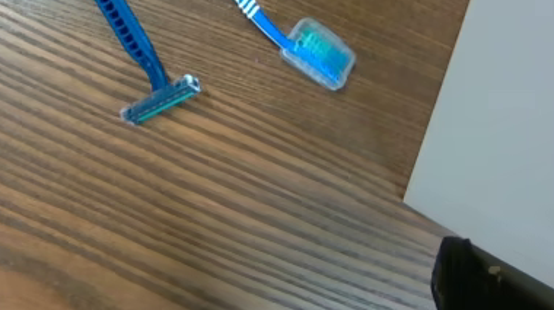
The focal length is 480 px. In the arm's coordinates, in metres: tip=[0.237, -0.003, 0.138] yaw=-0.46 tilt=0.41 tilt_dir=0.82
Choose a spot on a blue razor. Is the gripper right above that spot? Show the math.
Blue razor: pixel (171, 93)
Where the gripper would land: (172, 138)
Offset right in the picture ≈ -0.002 m
Offset up in the picture ≈ 0.024 m
Picture right, in the arm's axes = (cos(yaw), sin(yaw)) = (cos(-0.46), sin(-0.46)) = (0.896, -0.444)
Picture up, in the arm's axes = (-sin(yaw), cos(yaw)) = (0.444, 0.896)
Move = offset right × picture right + offset up × picture up = -0.002 × (0.896, -0.444) + 0.024 × (0.444, 0.896) = (0.009, 0.022) m
New position = tip + move = (0.237, -0.003) + (0.009, 0.022) = (0.246, 0.019) m
Length of the move = √(0.009² + 0.022²) = 0.024 m
Lined up (within 0.02 m)? 0.024 ≥ 0.02, so no
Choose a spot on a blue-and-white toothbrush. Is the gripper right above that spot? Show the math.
Blue-and-white toothbrush: pixel (317, 53)
Where the gripper would land: (172, 138)
Offset right in the picture ≈ 0.071 m
Offset up in the picture ≈ 0.044 m
Picture right, in the arm's axes = (cos(yaw), sin(yaw)) = (cos(-0.46), sin(-0.46)) = (0.896, -0.444)
Picture up, in the arm's axes = (-sin(yaw), cos(yaw)) = (0.444, 0.896)
Move = offset right × picture right + offset up × picture up = 0.071 × (0.896, -0.444) + 0.044 × (0.444, 0.896) = (0.083, 0.008) m
New position = tip + move = (0.237, -0.003) + (0.083, 0.008) = (0.320, 0.005) m
Length of the move = √(0.083² + 0.008²) = 0.083 m
Lined up (within 0.02 m)? 0.083 ≥ 0.02, so no
